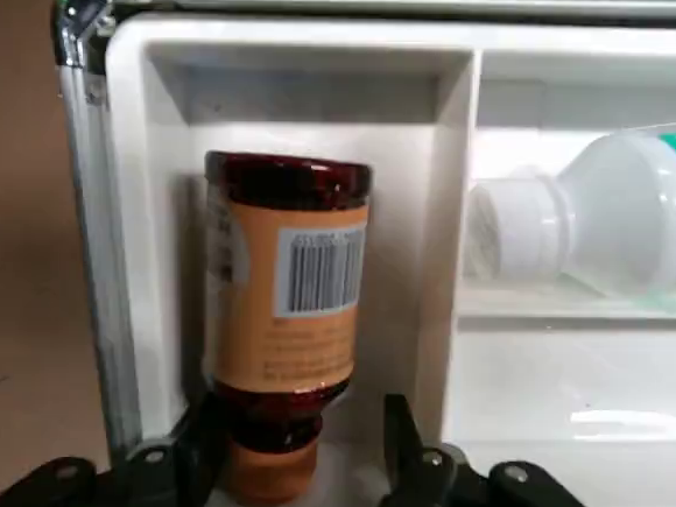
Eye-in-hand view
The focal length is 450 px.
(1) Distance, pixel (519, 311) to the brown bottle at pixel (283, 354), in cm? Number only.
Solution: 7.0
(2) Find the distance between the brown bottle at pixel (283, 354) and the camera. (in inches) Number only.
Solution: 4.4
